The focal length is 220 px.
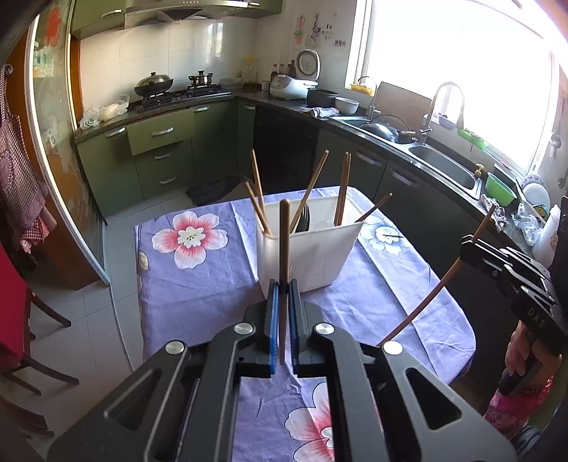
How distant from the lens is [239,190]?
183.4cm

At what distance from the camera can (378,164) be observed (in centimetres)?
81.6

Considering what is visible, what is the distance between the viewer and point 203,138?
1.497 m

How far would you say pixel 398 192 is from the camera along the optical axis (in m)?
0.793

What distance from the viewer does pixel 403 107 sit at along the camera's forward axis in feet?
3.348

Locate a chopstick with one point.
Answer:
(284, 248)

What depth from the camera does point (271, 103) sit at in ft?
3.885

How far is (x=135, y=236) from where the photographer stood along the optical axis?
0.423 meters

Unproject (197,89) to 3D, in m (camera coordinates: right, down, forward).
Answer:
(-0.697, -1.188, 1.426)

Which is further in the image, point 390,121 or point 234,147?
point 234,147

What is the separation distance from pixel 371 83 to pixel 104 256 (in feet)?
7.315

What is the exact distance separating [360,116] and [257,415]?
4.875ft

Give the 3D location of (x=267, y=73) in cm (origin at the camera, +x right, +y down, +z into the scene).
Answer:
(-14.5, -154.5, 169.9)

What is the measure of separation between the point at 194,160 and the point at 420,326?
1.755 m

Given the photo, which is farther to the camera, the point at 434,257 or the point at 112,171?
the point at 112,171

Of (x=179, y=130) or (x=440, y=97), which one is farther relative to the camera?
(x=179, y=130)

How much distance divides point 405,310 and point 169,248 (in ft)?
1.600

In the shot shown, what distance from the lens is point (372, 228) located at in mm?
513
